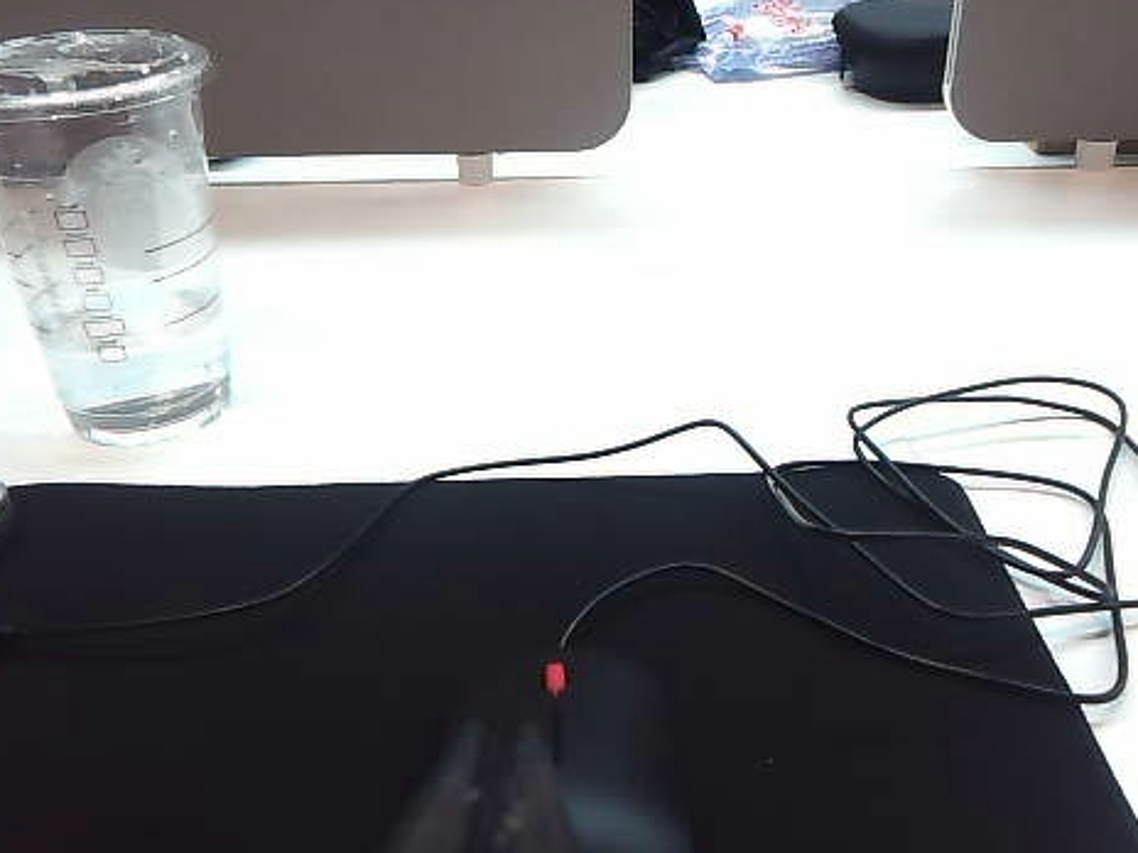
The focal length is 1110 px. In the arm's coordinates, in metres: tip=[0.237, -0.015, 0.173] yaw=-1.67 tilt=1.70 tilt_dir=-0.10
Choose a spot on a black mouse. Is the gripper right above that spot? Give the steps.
Black mouse: at (621, 788)
Where the gripper would land: below the image
Gap right in the image ≈ 0.008 m
Gap up in the image ≈ 0.135 m
Image right, in the arm's axes = (cos(yaw), sin(yaw)) = (cos(-1.67), sin(-1.67)) = (-0.099, -0.995)
Image up, in the arm's axes = (-sin(yaw), cos(yaw)) = (0.995, -0.099)
Move = gap right × image right + gap up × image up = 0.008 × (-0.099, -0.995) + 0.135 × (0.995, -0.099) = (0.134, -0.021) m
New position = tip + move = (0.237, -0.015) + (0.134, -0.021) = (0.371, -0.036) m
Distance to move = √(0.134² + (-0.021)²) = 0.136 m
Lined up (within 0.02 m)? 0.136 ≥ 0.02, so no
